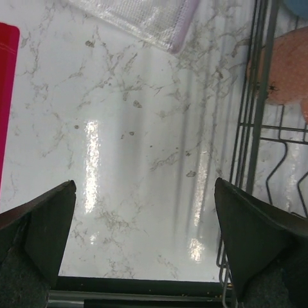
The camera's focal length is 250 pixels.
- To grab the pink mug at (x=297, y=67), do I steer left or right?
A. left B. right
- B
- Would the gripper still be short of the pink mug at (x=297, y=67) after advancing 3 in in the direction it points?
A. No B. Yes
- B
